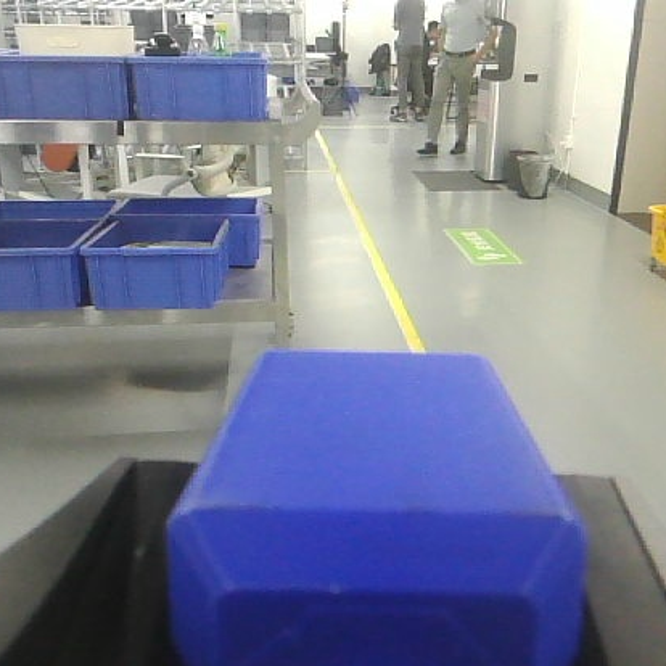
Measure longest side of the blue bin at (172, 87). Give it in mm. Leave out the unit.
331

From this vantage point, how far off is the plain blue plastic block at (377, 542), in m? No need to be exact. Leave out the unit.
0.08

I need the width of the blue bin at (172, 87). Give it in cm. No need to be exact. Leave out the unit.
15

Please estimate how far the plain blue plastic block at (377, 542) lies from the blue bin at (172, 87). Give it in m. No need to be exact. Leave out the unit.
2.10

